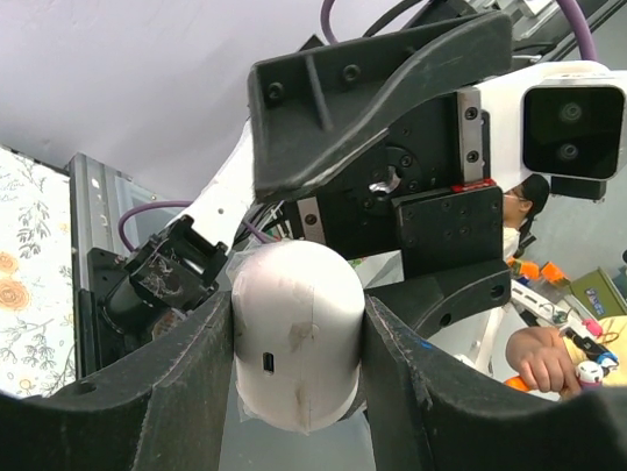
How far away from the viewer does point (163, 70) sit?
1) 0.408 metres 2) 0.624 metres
2
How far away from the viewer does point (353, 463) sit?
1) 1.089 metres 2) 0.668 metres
2
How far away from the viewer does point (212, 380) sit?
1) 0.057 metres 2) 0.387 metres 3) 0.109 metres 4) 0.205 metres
3
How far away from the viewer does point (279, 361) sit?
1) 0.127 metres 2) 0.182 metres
1
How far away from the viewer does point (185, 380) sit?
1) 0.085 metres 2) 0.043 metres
1
